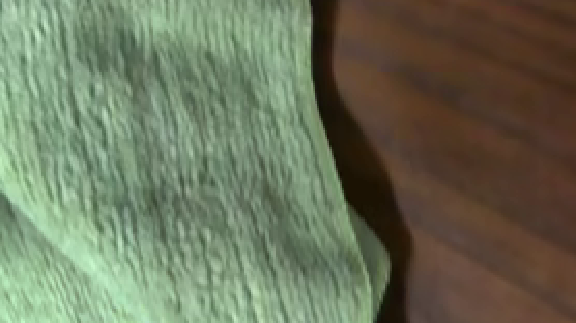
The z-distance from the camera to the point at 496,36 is 184 millimetres.
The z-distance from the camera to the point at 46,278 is 202 millimetres.
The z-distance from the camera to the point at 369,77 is 190 millimetres.
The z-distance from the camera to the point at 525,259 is 185 millimetres.
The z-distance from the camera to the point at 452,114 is 187 millimetres.
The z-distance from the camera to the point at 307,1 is 182 millimetres.
